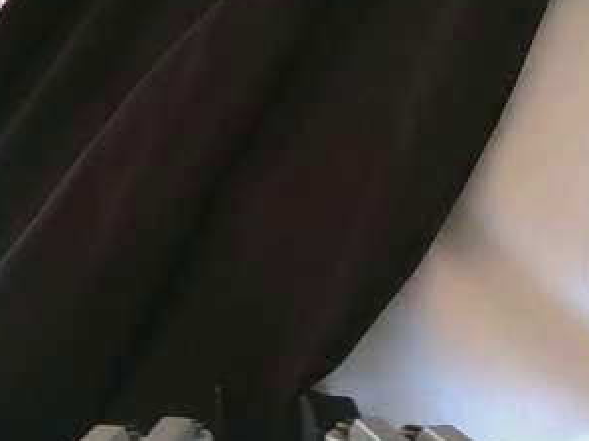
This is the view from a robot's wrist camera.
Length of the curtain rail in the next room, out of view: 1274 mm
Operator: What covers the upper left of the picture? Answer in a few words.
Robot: Dark, folded fabric
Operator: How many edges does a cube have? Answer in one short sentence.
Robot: A cube has 12 edges.
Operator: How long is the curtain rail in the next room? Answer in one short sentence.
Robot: The curtain rail in the next room is 1274 mm long.
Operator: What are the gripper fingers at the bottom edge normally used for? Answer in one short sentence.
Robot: They are used to grasp and hold objects.
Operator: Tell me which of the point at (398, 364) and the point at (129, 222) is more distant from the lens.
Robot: point at (129, 222)
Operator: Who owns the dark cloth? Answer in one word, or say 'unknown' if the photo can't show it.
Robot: Unknown
